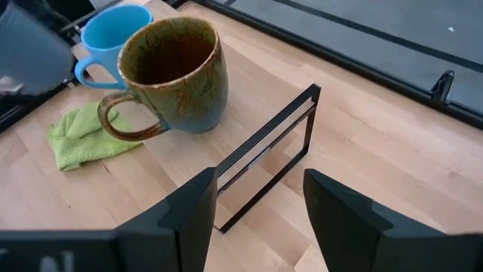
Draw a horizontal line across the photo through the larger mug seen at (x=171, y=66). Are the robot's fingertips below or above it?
below
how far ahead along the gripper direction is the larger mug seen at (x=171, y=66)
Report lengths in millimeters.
197 mm
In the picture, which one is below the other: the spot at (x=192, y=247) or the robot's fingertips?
the spot at (x=192, y=247)
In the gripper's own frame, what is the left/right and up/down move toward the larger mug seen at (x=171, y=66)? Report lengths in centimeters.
left by 9.2 cm, up by 3.1 cm
